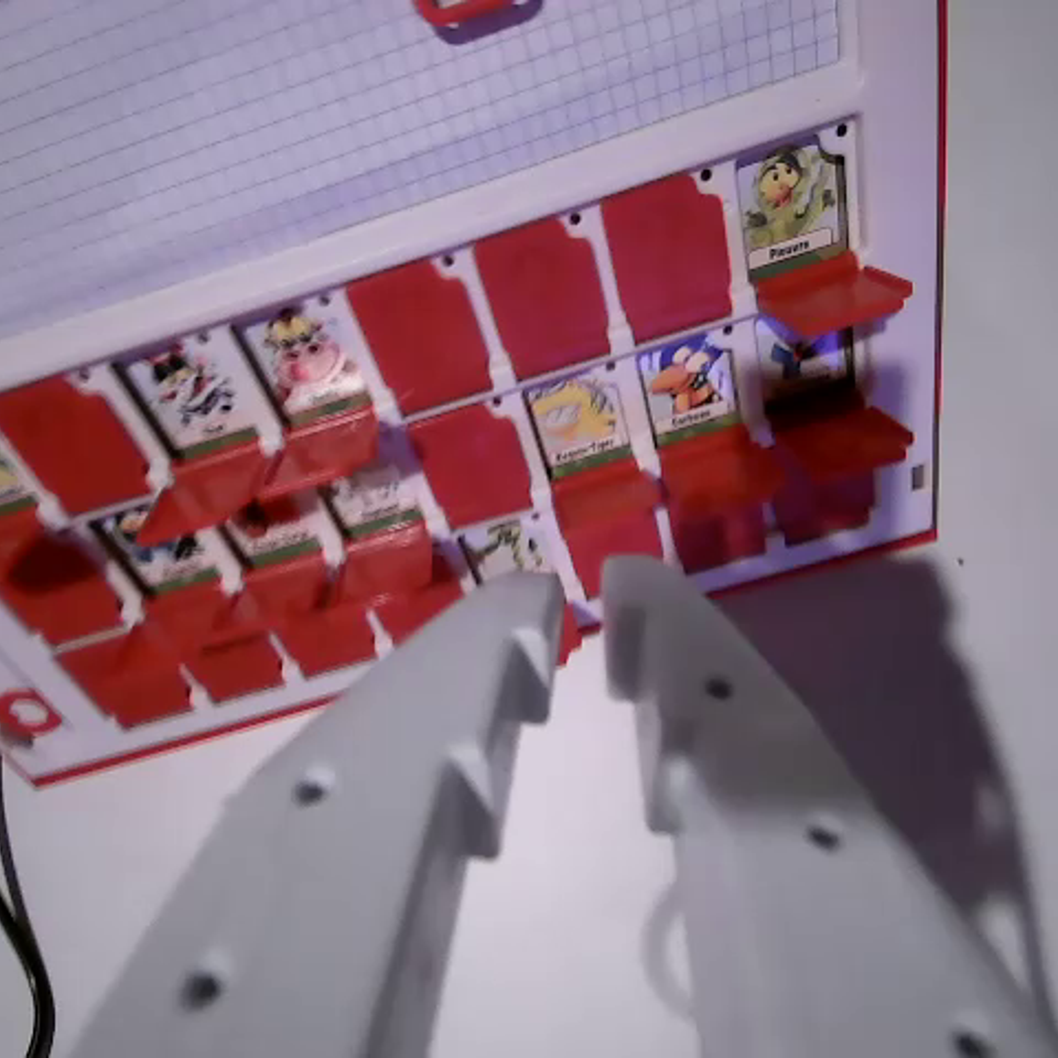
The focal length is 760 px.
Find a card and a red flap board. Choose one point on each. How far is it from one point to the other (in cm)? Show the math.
Card: at (792, 188), depth ~ 18.1 cm
Red flap board: at (538, 270), depth ~ 17.9 cm
Difference in the image plane ~ 6.3 cm
Depth difference = 18.1 - 17.9 = 0.2 cm
Straight-line distance = sqrt(difference in the image plane**2 + depth difference**2) = sqrt(6.3**2 + 0.2**2) = 6.3 cm
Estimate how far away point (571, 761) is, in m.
0.246
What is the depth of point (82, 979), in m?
0.251
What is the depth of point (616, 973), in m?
0.233
